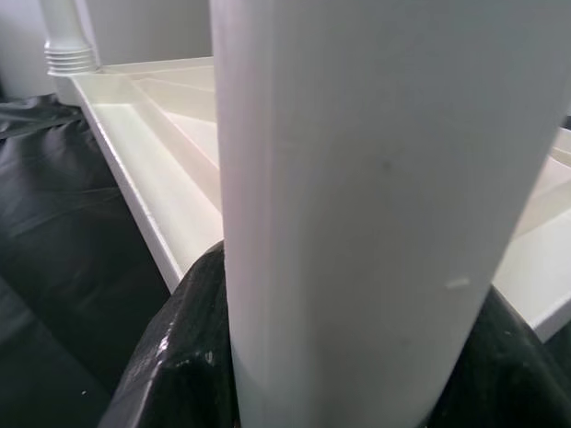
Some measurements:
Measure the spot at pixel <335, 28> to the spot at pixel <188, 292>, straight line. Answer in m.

The distance is about 0.048 m.

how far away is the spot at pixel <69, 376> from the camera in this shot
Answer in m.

It's 0.202 m away.

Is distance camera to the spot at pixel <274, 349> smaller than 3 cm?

No.

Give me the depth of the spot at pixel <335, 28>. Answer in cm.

About 4.2 cm from the camera.

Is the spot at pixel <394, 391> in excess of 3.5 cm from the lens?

Yes.

